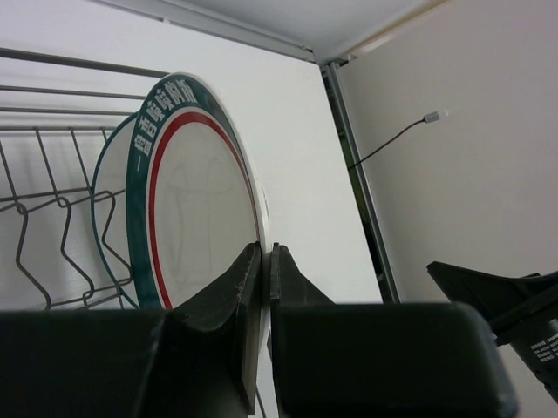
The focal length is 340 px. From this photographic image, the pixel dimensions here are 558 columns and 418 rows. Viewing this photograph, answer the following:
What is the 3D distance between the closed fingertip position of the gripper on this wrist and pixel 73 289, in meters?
0.267

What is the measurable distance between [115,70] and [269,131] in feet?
0.873

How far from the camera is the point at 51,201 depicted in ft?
1.078

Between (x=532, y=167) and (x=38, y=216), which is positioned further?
(x=532, y=167)

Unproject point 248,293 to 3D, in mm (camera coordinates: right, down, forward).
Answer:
(-9, 22, 89)

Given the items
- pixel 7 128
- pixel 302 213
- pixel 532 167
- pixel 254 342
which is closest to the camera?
pixel 254 342

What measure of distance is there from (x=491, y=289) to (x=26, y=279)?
1.453 feet

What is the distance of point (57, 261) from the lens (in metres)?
0.319

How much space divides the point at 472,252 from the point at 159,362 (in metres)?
0.959

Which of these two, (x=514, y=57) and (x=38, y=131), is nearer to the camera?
(x=38, y=131)

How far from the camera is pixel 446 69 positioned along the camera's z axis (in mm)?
821

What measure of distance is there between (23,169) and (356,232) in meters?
0.605

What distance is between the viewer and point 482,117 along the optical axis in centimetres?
79.5

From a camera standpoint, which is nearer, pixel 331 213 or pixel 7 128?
pixel 7 128

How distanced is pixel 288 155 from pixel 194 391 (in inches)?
23.21

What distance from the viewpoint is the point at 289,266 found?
111 millimetres

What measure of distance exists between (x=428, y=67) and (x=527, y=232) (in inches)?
18.03

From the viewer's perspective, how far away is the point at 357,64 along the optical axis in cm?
94.9

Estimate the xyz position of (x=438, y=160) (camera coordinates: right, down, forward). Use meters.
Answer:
(0.400, -0.124, 0.869)

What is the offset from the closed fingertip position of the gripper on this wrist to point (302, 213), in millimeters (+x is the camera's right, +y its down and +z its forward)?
(43, -10, 473)

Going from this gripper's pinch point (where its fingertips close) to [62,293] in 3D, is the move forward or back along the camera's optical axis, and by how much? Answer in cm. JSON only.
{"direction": "forward", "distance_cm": 16.7}

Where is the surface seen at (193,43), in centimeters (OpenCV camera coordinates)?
(-13.2, -24.8, 50.6)

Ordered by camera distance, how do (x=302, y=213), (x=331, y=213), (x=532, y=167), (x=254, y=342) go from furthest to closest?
(x=532, y=167) > (x=331, y=213) > (x=302, y=213) > (x=254, y=342)

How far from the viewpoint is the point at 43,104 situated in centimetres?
33.6

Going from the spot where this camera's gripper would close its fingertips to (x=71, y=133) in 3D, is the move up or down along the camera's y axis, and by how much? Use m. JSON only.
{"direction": "up", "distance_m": 0.097}

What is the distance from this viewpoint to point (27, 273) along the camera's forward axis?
11.71 inches

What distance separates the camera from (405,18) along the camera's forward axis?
2.775 feet
